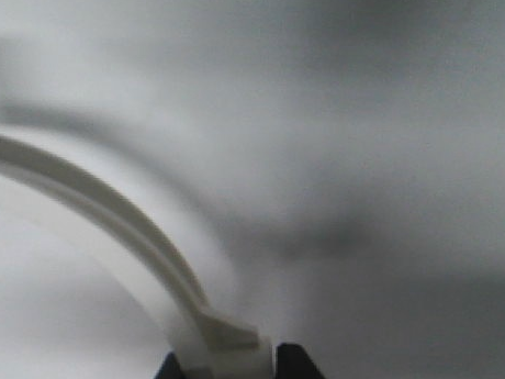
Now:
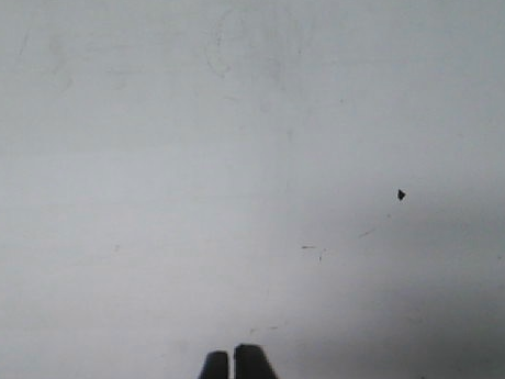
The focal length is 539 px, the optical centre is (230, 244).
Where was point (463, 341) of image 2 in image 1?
out of view
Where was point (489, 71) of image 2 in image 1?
out of view
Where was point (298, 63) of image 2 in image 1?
out of view
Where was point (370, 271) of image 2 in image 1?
out of view
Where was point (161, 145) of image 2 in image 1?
out of view
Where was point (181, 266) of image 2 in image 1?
out of view
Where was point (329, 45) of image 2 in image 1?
out of view
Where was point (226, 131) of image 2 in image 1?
out of view
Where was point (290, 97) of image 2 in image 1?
out of view
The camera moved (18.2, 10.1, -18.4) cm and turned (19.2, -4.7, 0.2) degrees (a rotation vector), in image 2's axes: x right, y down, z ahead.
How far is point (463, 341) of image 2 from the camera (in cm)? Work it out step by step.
In image 1: out of view, so can't triangulate
Depth by eye ≈ 29.7 cm
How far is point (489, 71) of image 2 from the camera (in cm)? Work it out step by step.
In image 1: out of view, so can't triangulate
Depth by eye ≈ 29.0 cm
